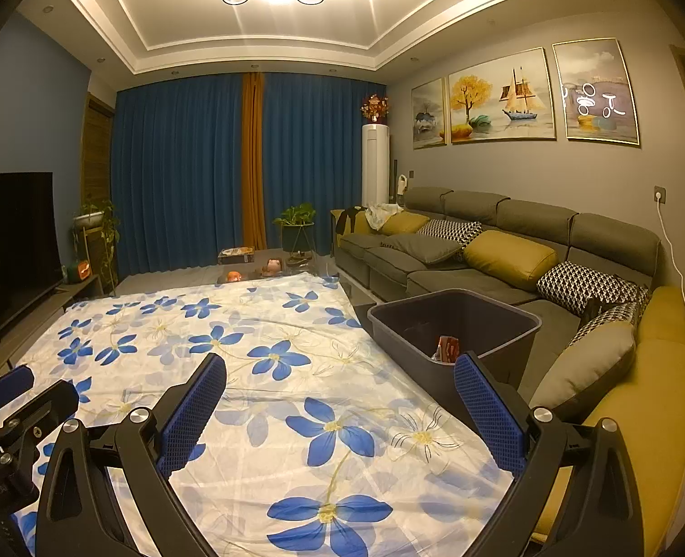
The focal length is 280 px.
Question: nearer the camera? the long grey sofa at (533, 222) or the red wrapper at (447, 349)
A: the long grey sofa
B: the red wrapper
Answer: B

Question: Estimate the distance between the camera and the spot at (386, 176).
A: 20.4 ft
B: 11.1 ft
Answer: B

Question: Work out how far the dark grey plastic bin at (454, 319) is from the camera's viewpoint.
A: 2.6 ft
B: 1.8 ft
C: 3.8 ft
Answer: B

